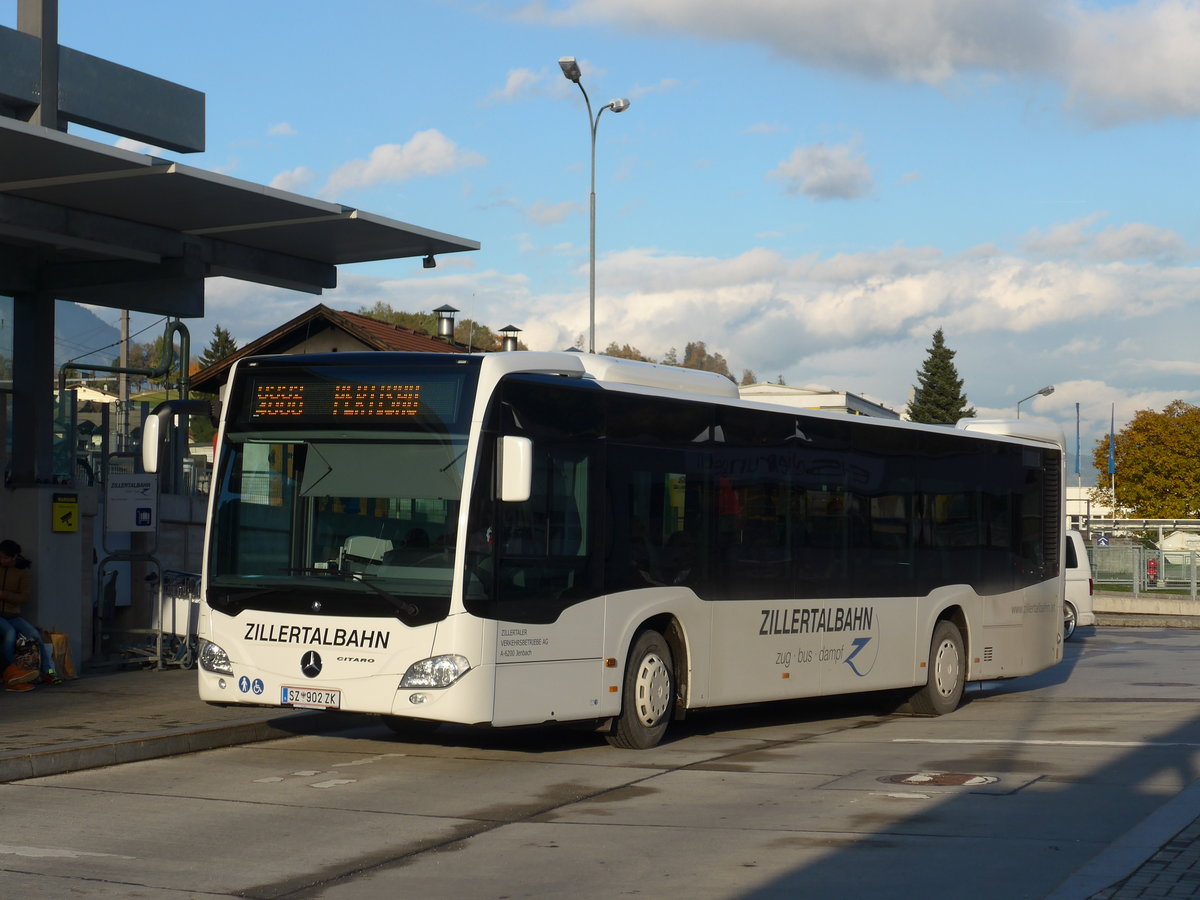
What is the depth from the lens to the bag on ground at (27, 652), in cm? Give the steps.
Edge pixels: (20, 636), (39, 673)
Real size across the line of sight ≈ 39.8 cm
Apparent size = sqrt((39 - 20)^2 + (673 - 636)^2) = 42 px
Focal length ≈ 1570 px
Depth = focal length * real size / apparent size = 1570 * 39.8 / 42 = 1487.8 cm
